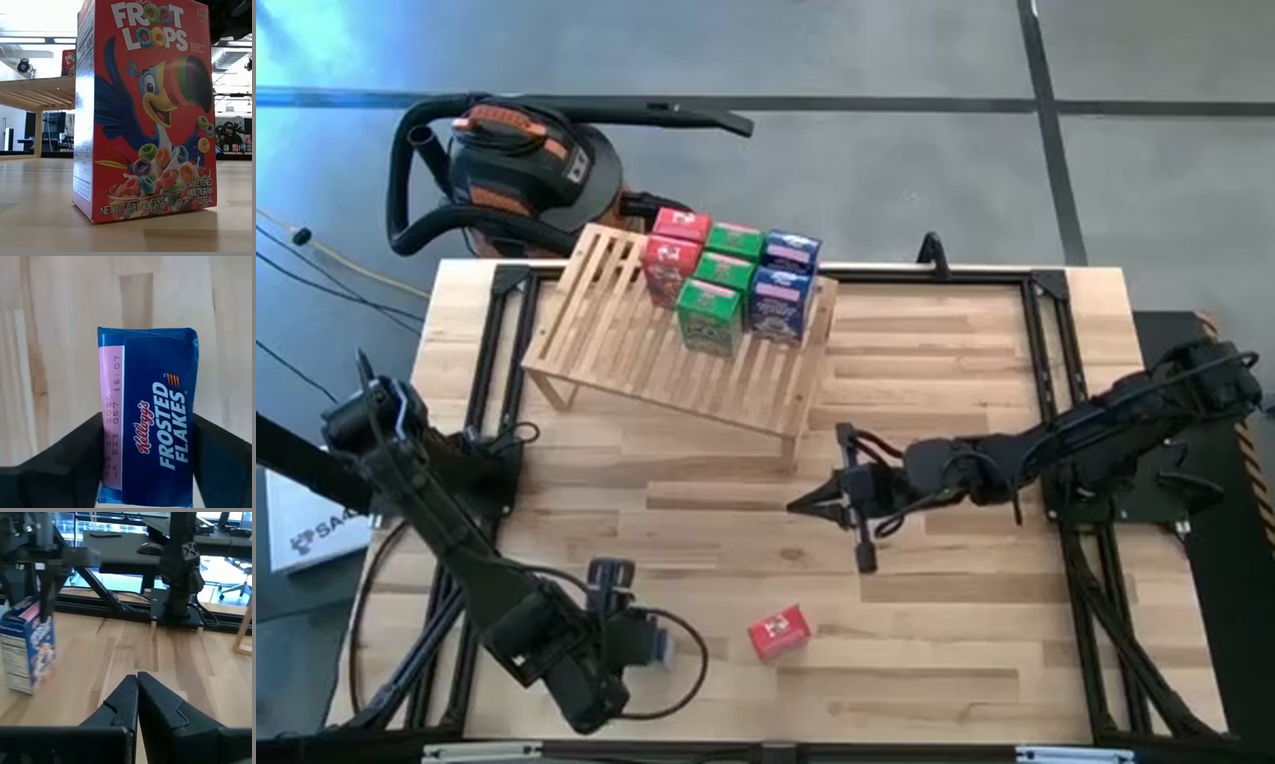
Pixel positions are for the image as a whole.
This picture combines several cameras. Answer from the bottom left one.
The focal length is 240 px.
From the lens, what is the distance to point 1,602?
0.586m

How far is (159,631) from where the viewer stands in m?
0.547

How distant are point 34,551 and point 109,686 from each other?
0.731ft

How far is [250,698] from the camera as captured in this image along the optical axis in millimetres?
384

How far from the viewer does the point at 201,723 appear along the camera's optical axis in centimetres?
6.1

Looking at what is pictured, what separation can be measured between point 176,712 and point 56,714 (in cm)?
28.7

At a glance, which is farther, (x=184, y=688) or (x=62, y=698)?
(x=184, y=688)

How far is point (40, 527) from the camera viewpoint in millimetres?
289

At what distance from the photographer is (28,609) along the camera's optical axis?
0.307 metres

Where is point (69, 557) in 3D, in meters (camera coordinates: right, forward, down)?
(-0.067, 0.279, -0.096)

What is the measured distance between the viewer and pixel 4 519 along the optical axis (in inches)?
9.02

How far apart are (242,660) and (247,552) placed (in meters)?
0.601

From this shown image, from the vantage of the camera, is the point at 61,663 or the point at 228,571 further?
the point at 228,571

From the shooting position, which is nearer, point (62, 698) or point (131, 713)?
point (131, 713)

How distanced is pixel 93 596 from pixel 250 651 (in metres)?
0.406

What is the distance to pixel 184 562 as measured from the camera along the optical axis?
0.491 metres

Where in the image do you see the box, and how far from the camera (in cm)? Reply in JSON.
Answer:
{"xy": [27, 651], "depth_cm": 30.5}

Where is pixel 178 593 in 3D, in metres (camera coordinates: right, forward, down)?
(0.119, 0.543, -0.101)
